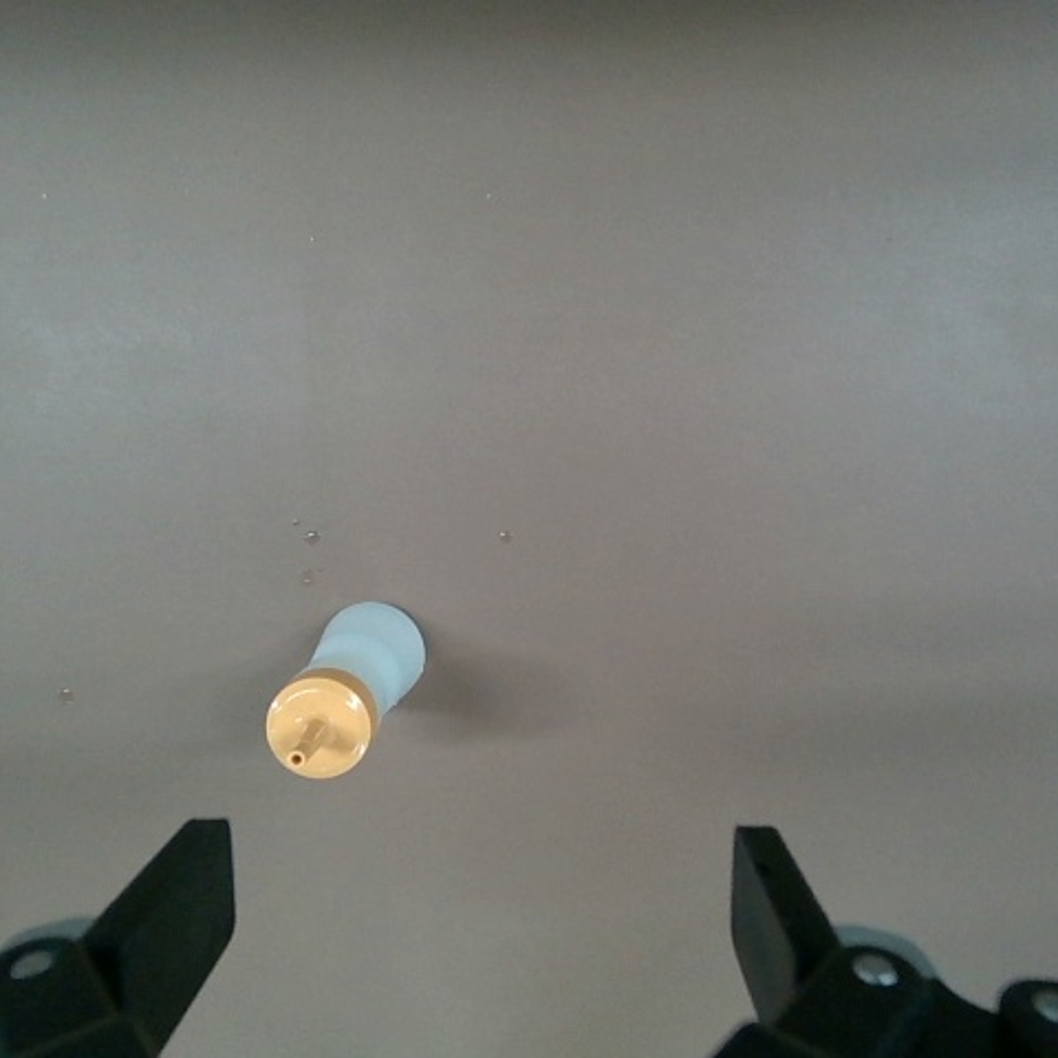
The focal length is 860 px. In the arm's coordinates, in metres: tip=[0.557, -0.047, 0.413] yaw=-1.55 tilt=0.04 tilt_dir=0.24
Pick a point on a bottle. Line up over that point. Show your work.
Bottle: pixel (371, 655)
Going straight down, the gripper lands at: (529, 571)
Offset right in the picture ≈ -0.089 m
Offset up in the picture ≈ -0.036 m
Picture right, in the arm's axes = (cos(yaw), sin(yaw)) = (cos(-1.55), sin(-1.55)) = (0.021, -1.000)
Picture up, in the arm's axes = (-sin(yaw), cos(yaw)) = (1.000, 0.021)
Move = offset right × picture right + offset up × picture up = -0.089 × (0.021, -1.000) + (-0.036) × (1.000, 0.021) = (-0.038, 0.088) m
Target = tip + move = (0.557, -0.047) + (-0.038, 0.088) = (0.519, 0.041) m
Distance to move = √((-0.038)² + 0.088²) = 0.096 m
Lined up already (within 0.02 m)? 0.096 ≥ 0.02, so no
